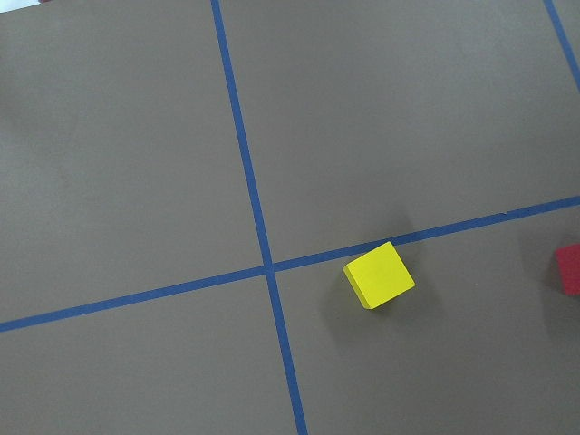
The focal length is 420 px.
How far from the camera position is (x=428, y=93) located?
1.656 feet

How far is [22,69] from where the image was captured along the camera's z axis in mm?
532

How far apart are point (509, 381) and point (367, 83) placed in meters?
0.369

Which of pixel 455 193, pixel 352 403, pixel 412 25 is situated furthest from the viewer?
pixel 412 25

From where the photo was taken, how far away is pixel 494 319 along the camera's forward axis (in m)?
0.454

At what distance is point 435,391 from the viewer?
0.443 metres

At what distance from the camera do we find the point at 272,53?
0.523 meters

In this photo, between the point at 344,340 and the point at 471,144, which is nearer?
the point at 344,340

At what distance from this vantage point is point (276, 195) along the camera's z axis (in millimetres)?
489

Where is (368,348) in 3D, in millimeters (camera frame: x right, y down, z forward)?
(84, 139, 453)

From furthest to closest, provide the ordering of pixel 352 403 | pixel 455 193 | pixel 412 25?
1. pixel 412 25
2. pixel 455 193
3. pixel 352 403

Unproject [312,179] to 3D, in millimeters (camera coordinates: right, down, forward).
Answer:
(26, -46, 490)

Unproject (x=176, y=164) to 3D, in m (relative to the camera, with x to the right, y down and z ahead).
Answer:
(-0.135, -0.065, 0.500)

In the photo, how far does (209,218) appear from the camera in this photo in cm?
48.6

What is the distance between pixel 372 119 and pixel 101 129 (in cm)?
32.8

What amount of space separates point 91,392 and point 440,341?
381 millimetres

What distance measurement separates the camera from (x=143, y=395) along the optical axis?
17.83 inches

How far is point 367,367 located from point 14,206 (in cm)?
44.8

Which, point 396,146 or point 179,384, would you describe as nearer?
point 179,384

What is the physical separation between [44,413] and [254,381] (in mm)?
230

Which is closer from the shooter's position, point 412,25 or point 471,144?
point 471,144

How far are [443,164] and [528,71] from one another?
16.0 centimetres

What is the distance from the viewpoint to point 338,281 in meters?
0.468
